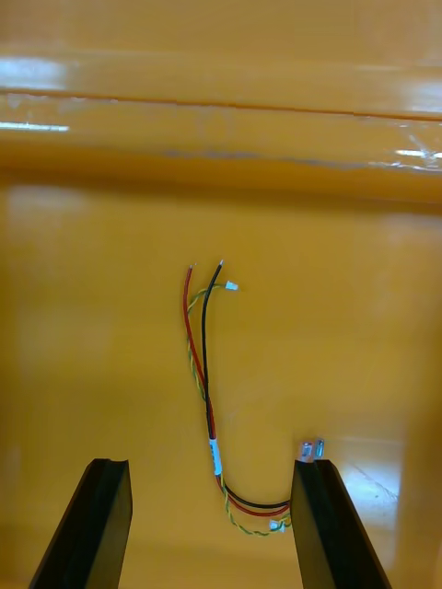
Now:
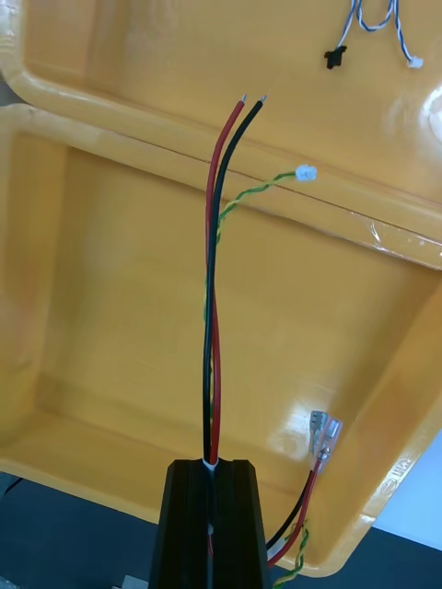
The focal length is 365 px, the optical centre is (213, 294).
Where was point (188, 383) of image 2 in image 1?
[188, 482]
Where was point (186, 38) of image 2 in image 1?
out of view
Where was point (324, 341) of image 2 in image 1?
[373, 369]
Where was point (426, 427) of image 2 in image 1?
out of view
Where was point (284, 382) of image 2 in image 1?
[330, 447]
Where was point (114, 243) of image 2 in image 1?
[34, 295]
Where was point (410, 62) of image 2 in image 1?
out of view
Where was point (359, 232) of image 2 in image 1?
[391, 146]
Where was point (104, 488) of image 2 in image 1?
out of view
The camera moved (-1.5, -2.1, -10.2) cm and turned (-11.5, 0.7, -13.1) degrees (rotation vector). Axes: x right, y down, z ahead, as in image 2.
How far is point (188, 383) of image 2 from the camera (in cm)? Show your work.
Same point in image 1: (188, 482)
Lens distortion: small
Without the rotation = (188, 482) rotated by (11.5, -0.7, 13.1) degrees = (155, 388)
Disparity in x = 155 - 188 = -33 px
Pixels from centre = 155 - 213 = -58 px
Depth = (focal length × move right - pixels from centre × move ahead) / disparity = (365 × (-1.5) - (-58) × (-10.2)) / (-33) = (-547.5 - 591.6) / (-33) = -1139.1 / (-33) = 34.5 cm
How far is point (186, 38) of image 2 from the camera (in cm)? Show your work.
Same point in image 1: out of view, so can't triangulate
Estimated depth ≈ 24.1 cm
